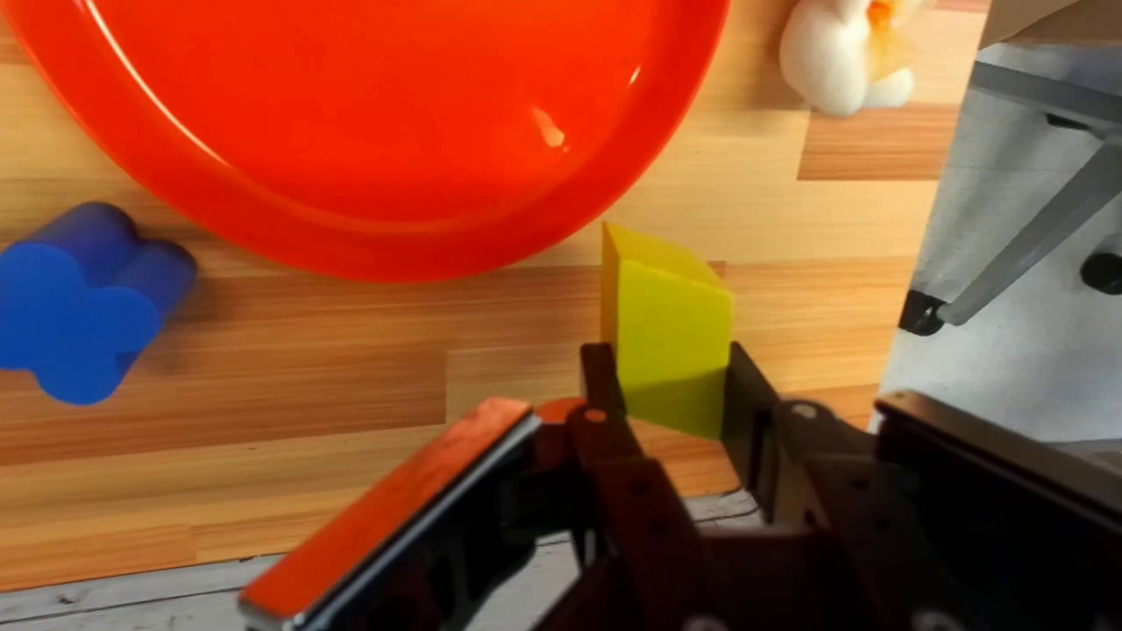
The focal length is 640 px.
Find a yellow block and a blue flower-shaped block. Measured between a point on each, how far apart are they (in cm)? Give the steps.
Yellow block: at (663, 296), depth ≈ 15.1 cm
Blue flower-shaped block: at (95, 281), depth ≈ 15.4 cm
Offset across the image ≈ 13.5 cm
Depth offset = 15.4 - 15.1 = 0.3 cm
Total distance = sqrt(offset across the image^2 + depth offset^2) = sqrt(13.5^2 + 0.3^2) = 13.5 cm
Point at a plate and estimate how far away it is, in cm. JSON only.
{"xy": [391, 138], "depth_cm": 19.0}
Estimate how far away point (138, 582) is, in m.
0.22
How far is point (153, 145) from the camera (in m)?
0.17
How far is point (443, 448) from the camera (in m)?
0.11
